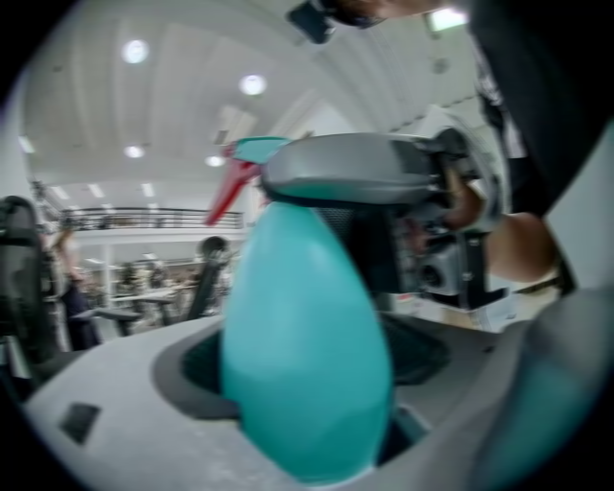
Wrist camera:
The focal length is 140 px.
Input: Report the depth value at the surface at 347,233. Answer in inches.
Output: Around 4.5 inches
